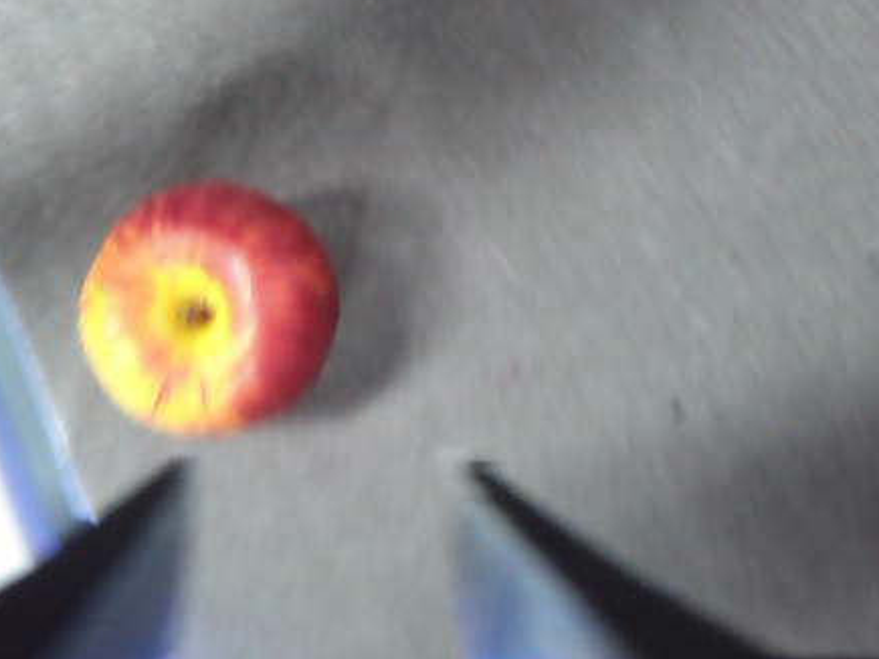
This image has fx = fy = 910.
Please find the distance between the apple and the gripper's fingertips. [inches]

5.1 inches

